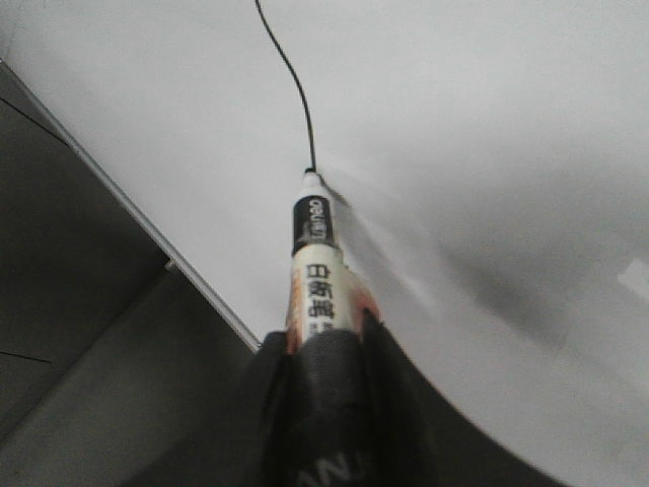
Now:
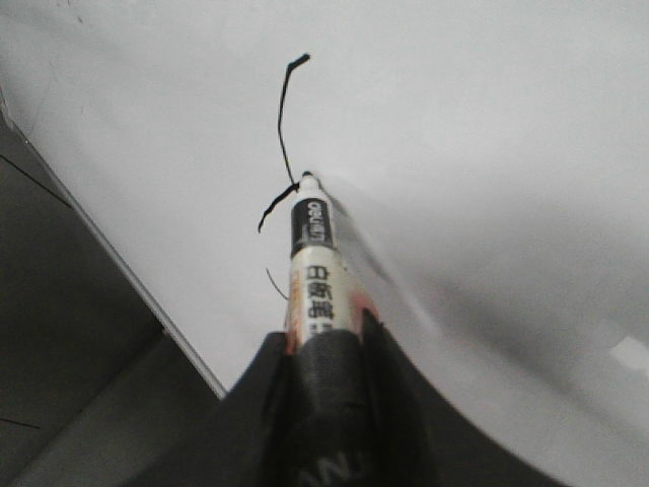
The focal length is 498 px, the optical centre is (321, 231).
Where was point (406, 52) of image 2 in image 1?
out of view
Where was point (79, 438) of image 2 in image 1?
[90, 372]
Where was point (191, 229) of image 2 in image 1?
[170, 115]
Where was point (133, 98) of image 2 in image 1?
out of view
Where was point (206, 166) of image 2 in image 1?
[179, 29]
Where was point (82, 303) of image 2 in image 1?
[82, 239]
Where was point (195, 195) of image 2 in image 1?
[170, 70]
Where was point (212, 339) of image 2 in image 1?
[203, 242]
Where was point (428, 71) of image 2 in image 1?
out of view
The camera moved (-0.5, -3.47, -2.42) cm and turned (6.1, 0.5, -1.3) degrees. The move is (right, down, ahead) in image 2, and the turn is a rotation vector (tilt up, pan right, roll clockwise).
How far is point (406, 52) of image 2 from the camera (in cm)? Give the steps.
Match in image 1: out of view, so can't triangulate
Depth ≈ 14.3 cm
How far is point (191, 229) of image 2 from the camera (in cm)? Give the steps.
Match in image 1: (170, 115)
Lens distortion: small
Corrected for the turn = (170, 115) rotated by (-6.1, -0.5, 1.3) degrees = (170, 166)
Disparity in y = 166 − 229 = -63 px
Pixels from centre = 166 − 231 = -65 px
Depth = (focal length × move down − pixels from centre × move ahead) / disparity = (498 × (-3.47) − (-65) × (-2.42)) / (-63) = (-1728.06 − 157.3) / (-63) = -1885.36 / (-63) = 29.9 cm
